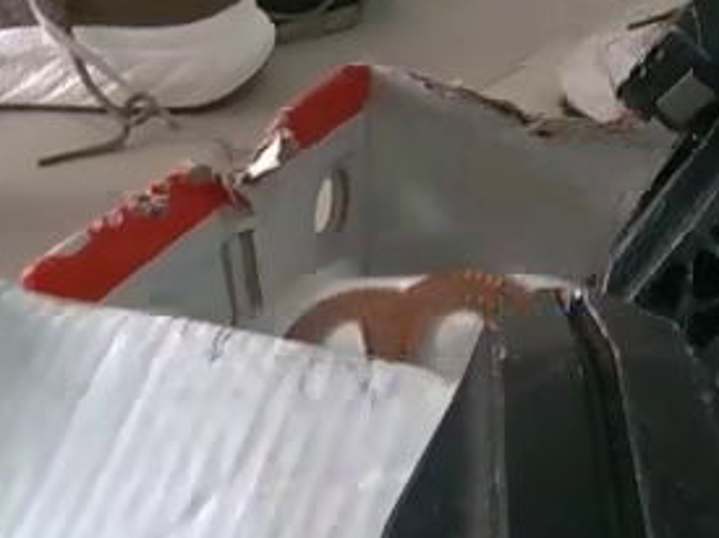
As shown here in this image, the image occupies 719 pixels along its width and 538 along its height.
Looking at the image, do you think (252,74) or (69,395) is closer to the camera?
(69,395)

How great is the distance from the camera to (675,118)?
0.594 feet

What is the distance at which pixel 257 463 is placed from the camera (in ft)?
0.43

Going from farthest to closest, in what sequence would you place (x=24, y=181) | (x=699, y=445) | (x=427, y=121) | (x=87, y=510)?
(x=24, y=181), (x=427, y=121), (x=87, y=510), (x=699, y=445)

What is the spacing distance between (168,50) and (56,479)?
334mm

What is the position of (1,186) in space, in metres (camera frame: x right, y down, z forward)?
(-0.130, -0.030, 0.393)

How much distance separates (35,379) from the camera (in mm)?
147

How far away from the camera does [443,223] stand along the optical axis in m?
0.28

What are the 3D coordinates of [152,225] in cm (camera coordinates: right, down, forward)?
(-3.9, -0.8, 20.2)

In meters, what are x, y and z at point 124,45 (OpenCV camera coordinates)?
(-0.098, -0.093, 0.444)

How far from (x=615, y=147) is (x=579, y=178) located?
0.01 m

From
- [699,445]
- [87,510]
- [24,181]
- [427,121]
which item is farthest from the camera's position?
[24,181]

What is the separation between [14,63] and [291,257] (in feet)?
0.82

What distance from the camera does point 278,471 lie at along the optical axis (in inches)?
5.08

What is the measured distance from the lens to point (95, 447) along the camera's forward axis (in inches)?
5.44

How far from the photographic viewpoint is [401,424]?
124 millimetres

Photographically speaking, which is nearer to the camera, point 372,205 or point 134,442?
point 134,442

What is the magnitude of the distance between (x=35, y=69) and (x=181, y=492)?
1.169 feet

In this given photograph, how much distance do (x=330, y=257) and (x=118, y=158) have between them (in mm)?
173

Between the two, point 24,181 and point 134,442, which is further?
point 24,181

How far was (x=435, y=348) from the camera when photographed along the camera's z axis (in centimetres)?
15.6

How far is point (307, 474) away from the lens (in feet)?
0.42
